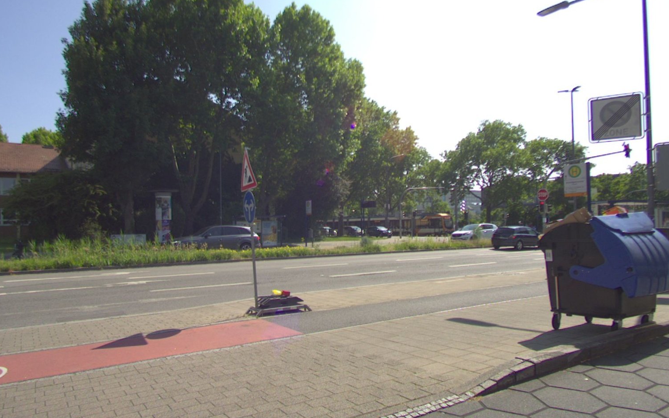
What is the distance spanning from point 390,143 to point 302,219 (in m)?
25.1

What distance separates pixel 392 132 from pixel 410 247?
37.0 meters

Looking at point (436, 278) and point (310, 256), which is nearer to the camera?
point (436, 278)

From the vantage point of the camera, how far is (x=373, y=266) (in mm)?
17489

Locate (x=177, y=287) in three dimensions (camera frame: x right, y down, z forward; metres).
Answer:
(-4.33, 2.11, 11.77)

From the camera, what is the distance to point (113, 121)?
27.8 meters

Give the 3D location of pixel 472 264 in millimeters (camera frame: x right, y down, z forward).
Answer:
(5450, 2171, 18189)

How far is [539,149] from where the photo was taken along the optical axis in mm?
78275

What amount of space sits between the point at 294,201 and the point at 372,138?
1642 cm

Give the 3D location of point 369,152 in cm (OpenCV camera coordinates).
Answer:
(423, -675, 5536)

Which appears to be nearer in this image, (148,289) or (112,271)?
(148,289)

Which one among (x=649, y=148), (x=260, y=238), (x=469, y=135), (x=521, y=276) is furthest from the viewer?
(x=469, y=135)

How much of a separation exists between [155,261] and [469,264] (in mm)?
12726

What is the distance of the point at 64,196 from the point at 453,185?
59.9 meters

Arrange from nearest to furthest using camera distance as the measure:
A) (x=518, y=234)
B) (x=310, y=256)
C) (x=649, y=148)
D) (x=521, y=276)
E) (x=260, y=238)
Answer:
(x=649, y=148) < (x=521, y=276) < (x=310, y=256) < (x=260, y=238) < (x=518, y=234)

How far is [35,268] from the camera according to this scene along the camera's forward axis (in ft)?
48.9

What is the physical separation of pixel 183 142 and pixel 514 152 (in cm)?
5368

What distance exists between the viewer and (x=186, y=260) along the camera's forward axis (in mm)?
18171

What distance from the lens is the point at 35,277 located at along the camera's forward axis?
1349cm

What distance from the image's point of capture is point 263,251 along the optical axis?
806 inches

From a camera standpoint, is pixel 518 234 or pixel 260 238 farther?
pixel 518 234

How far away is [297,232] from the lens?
43.3m

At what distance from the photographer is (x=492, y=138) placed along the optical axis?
7736cm
